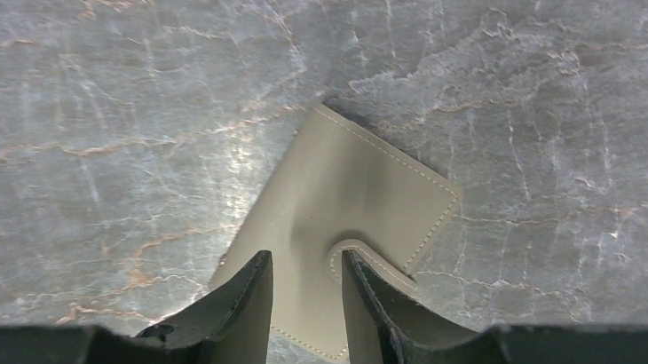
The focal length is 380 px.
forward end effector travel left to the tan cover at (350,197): 0.040 meters
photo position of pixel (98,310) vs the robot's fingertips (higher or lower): lower
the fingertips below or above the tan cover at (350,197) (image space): below
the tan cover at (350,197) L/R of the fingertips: right
